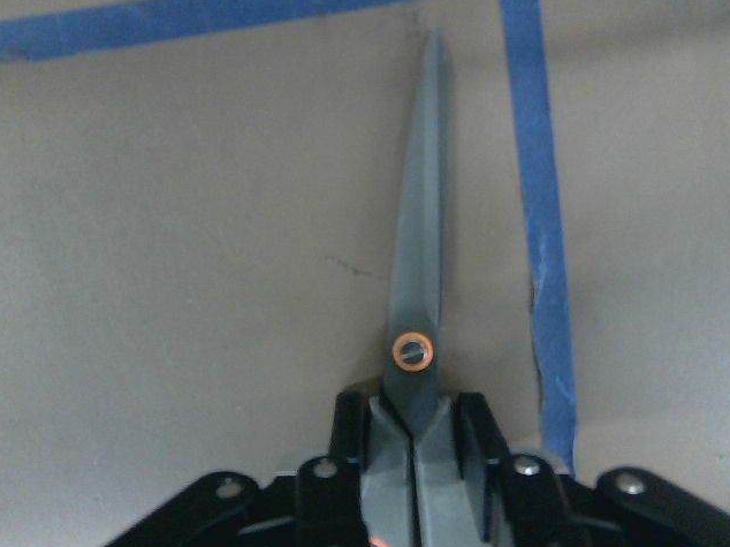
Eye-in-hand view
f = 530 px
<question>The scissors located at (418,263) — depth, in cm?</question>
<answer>~14.0cm</answer>
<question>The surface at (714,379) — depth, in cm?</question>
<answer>~15.0cm</answer>
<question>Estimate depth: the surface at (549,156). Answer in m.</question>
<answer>~0.138m</answer>
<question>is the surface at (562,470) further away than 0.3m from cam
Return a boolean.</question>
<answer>False</answer>
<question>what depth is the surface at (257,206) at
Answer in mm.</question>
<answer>~136mm</answer>
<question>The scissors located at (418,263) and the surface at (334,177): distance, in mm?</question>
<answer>~31mm</answer>
